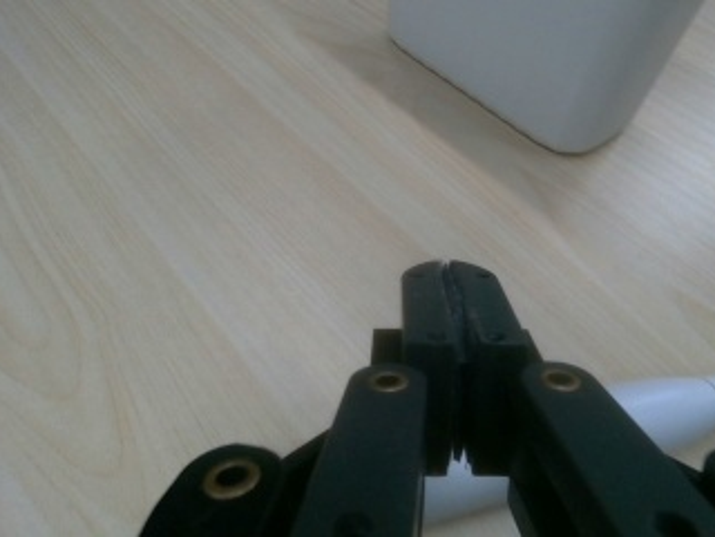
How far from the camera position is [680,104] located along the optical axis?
26.1 cm

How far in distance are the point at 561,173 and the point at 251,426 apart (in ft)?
0.576

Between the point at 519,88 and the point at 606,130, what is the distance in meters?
0.045

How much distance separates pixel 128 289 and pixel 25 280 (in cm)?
3.6

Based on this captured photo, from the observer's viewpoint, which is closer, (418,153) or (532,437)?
(532,437)

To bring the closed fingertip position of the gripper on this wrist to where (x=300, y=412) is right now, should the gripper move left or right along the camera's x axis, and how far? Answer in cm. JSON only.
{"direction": "left", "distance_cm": 3.6}

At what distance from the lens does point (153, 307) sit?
0.179 metres

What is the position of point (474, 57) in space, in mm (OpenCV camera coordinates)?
(58, -103, 233)

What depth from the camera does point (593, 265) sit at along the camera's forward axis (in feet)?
0.637

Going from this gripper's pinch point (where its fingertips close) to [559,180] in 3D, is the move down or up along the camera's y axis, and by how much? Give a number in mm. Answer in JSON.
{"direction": "up", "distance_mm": 48}

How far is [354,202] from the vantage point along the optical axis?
0.689ft

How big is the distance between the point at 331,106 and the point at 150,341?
0.143 m

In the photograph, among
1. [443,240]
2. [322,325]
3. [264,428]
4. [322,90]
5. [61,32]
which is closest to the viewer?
[264,428]

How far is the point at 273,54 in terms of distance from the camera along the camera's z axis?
0.885 feet

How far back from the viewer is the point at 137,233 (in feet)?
0.649

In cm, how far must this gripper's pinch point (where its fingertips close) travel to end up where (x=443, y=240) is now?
9.2

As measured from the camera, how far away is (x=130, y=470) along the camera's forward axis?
14.8 cm

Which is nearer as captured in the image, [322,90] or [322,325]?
[322,325]

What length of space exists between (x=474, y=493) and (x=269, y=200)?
13.9 centimetres

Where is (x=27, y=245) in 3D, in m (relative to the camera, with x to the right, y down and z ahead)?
(-0.123, -0.009, 0.193)

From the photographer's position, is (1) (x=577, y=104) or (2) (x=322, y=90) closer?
(1) (x=577, y=104)

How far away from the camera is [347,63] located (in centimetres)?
26.8

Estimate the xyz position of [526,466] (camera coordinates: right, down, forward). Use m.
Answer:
(0.024, 0.029, 0.068)

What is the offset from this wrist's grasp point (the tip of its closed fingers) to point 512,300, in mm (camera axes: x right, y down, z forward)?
(42, 6, 72)

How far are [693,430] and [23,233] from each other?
9.72 inches

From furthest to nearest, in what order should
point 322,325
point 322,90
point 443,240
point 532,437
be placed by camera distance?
point 322,90
point 443,240
point 322,325
point 532,437

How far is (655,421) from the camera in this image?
0.445ft
